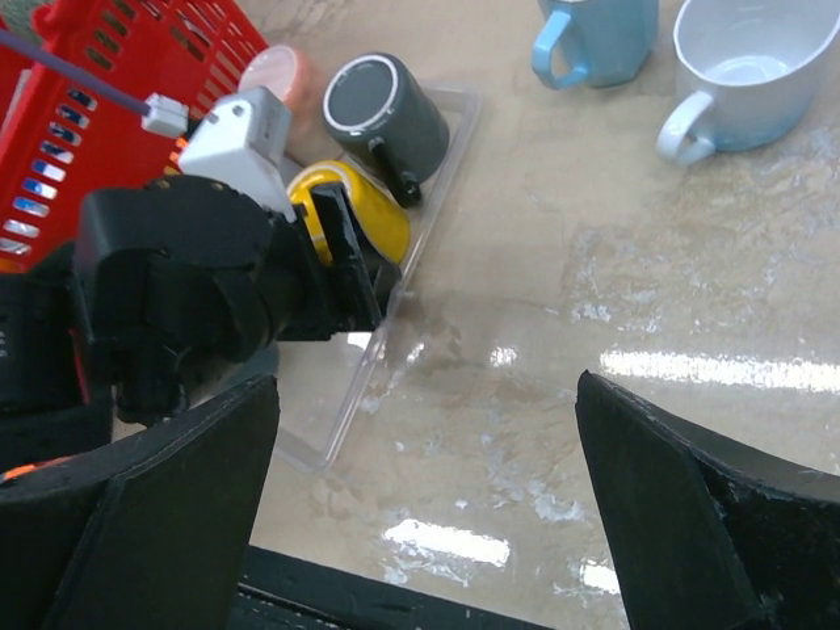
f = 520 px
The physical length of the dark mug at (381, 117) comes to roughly 4.6in.
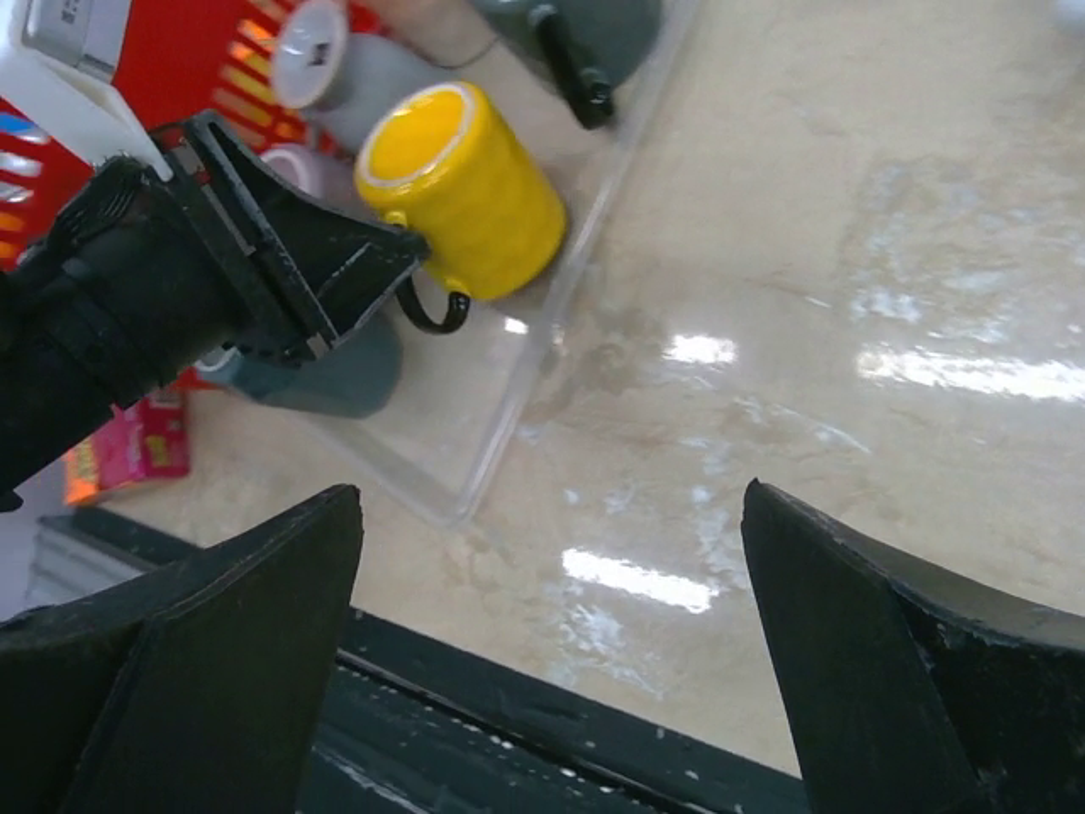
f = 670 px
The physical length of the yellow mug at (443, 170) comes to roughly 4.5in.
